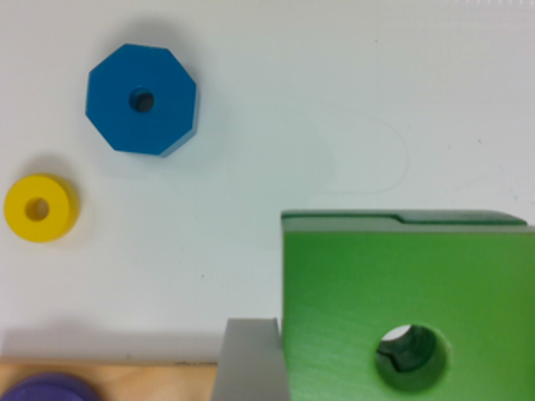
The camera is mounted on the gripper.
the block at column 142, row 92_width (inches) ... 2.8
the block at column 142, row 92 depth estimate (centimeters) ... 34.8
